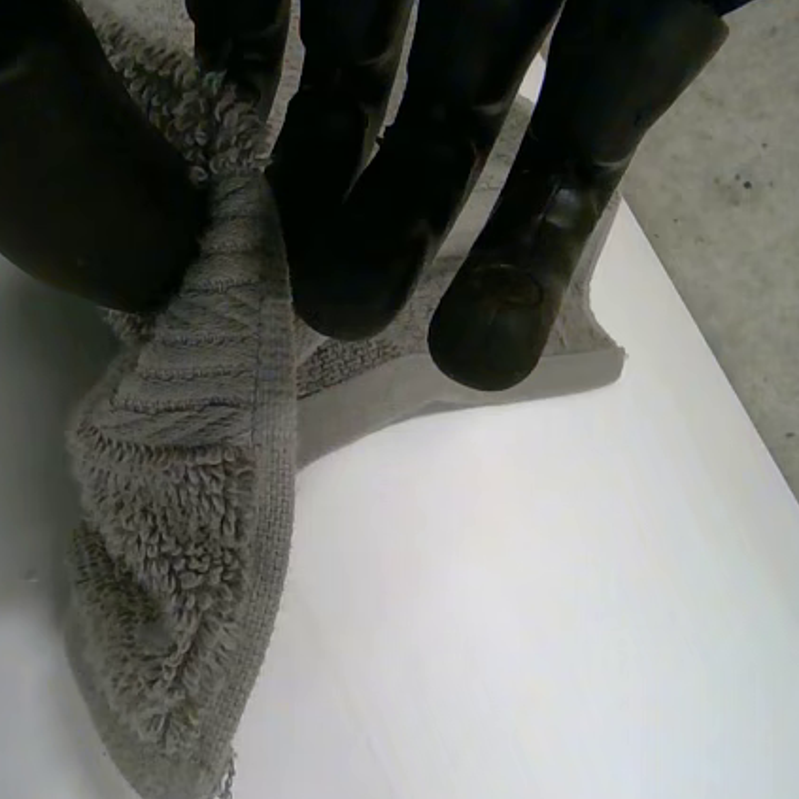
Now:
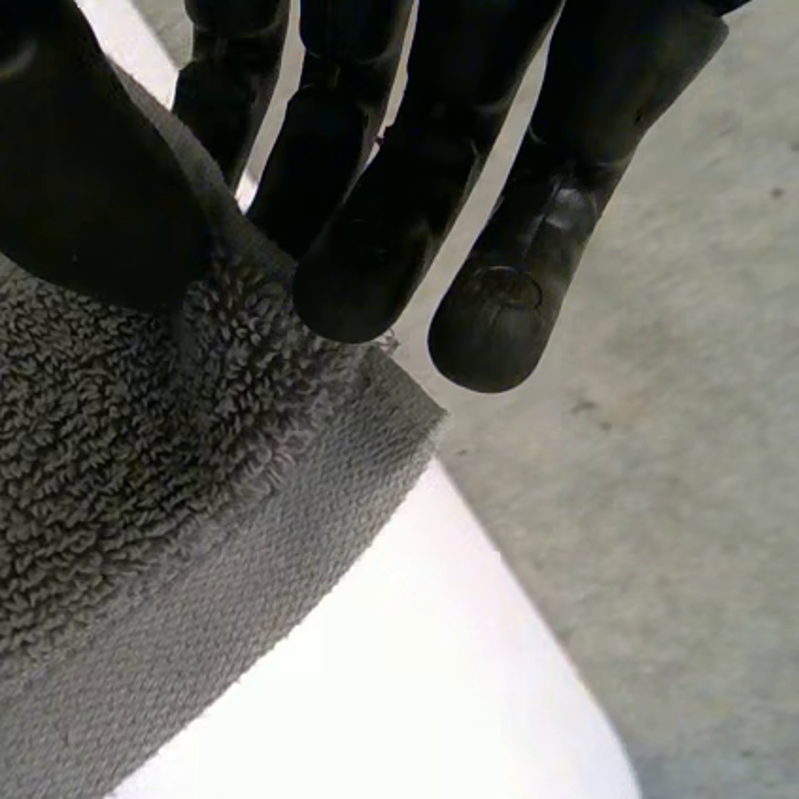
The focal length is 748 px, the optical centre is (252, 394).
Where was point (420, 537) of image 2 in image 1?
[751, 502]
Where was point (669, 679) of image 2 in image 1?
out of view
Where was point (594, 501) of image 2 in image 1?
out of view
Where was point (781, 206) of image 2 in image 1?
out of view
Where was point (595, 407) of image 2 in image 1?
out of view
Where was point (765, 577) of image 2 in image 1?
out of view
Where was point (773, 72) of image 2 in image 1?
out of view
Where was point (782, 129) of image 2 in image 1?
out of view
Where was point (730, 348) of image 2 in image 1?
out of view
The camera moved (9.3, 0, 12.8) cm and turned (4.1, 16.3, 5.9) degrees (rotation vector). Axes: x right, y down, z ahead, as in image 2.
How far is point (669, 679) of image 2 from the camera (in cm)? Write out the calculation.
Same point in image 1: out of view, so can't triangulate
Depth ≈ 50.4 cm
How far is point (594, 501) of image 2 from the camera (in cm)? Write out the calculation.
Same point in image 1: out of view, so can't triangulate
Depth ≈ 50.4 cm
